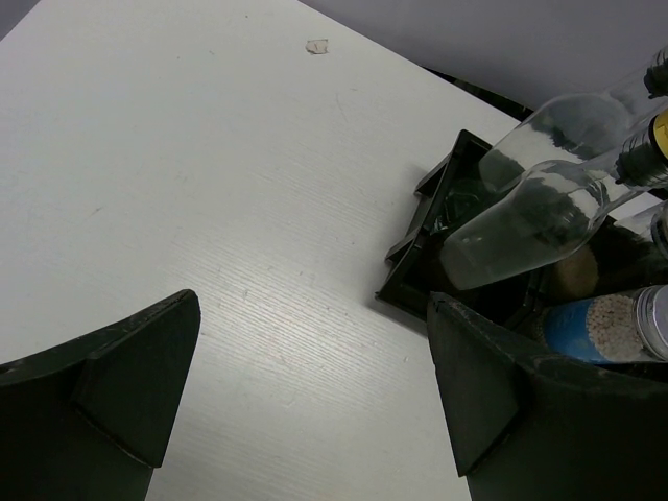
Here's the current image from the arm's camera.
sensor-to-surface at (x=30, y=378) distance ... 3 inches
the surface at (x=347, y=283) camera range ... 16 inches
depth at the surface at (x=357, y=355) ... 15 inches
lens-to-surface at (x=328, y=356) distance ... 15 inches
